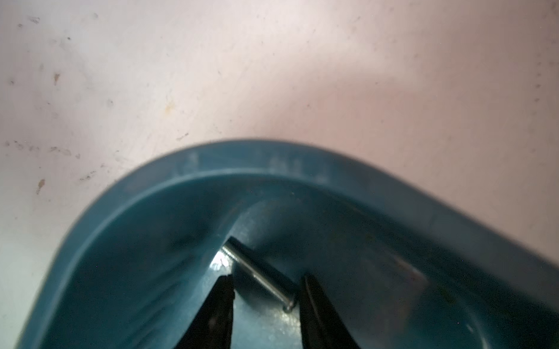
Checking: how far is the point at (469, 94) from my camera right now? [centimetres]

Roughly 8.7 centimetres.

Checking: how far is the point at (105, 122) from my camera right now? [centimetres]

Roughly 10.9 centimetres.

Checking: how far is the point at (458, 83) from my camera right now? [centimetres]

Roughly 8.8 centimetres.

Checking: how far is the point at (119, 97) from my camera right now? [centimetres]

Roughly 10.7 centimetres.

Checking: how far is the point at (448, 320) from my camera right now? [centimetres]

Roughly 9.1 centimetres.

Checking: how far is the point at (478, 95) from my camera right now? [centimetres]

Roughly 8.7 centimetres.

